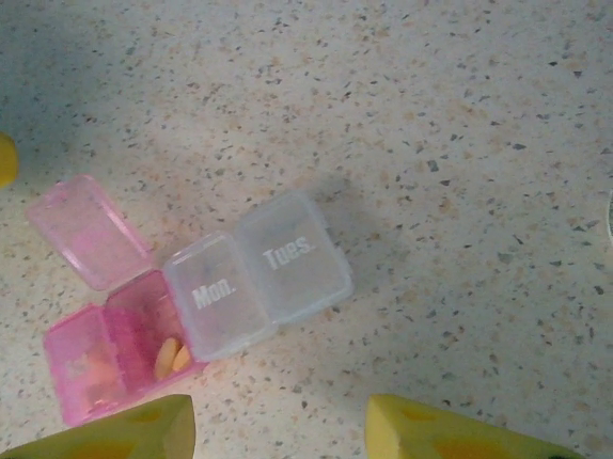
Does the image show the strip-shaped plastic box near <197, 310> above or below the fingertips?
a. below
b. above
b. above
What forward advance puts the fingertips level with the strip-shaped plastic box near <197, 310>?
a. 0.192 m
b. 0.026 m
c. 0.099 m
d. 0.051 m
d. 0.051 m
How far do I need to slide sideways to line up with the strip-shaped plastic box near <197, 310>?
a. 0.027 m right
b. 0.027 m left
b. 0.027 m left
